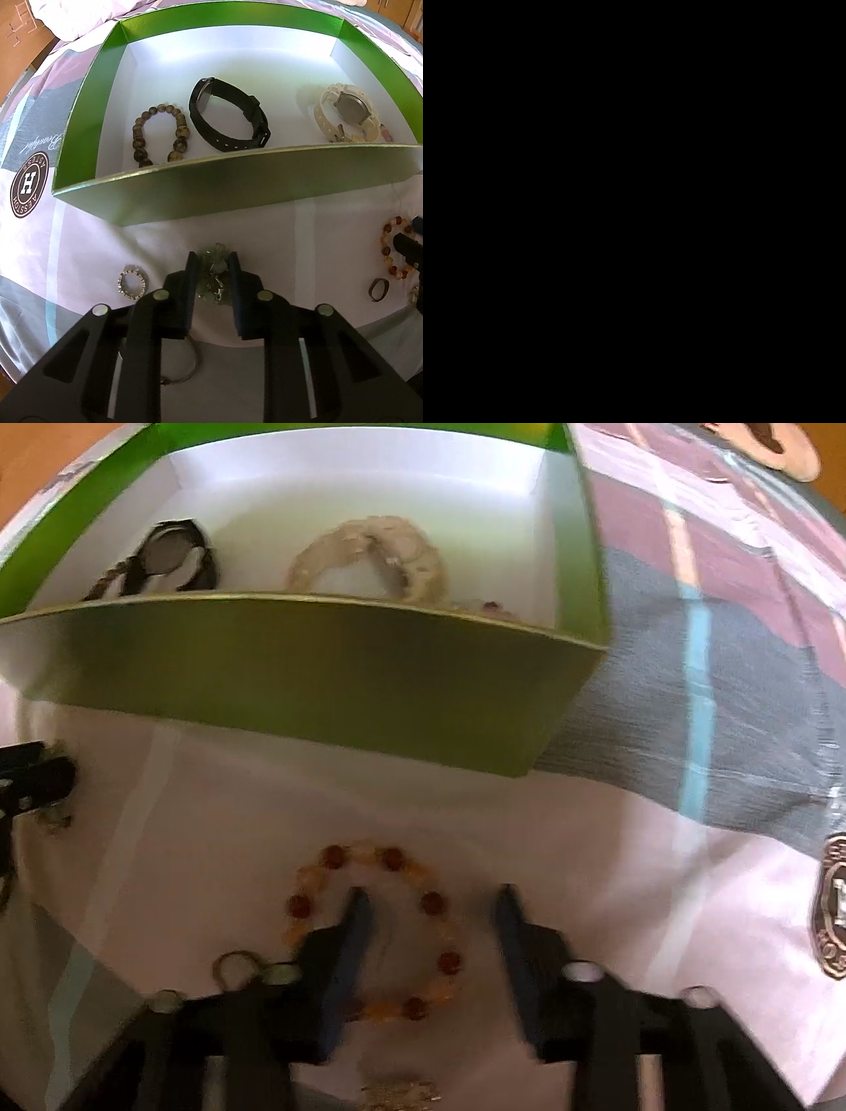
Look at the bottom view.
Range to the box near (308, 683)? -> Maybe 10.6 centimeters.
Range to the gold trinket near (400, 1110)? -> Maybe 8.6 centimeters.
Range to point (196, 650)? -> Maybe 9.6 centimeters.
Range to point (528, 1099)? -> Maybe 9.7 centimeters.
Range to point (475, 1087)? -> Maybe 9.9 centimeters.
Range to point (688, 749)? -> Maybe 14.5 centimeters.
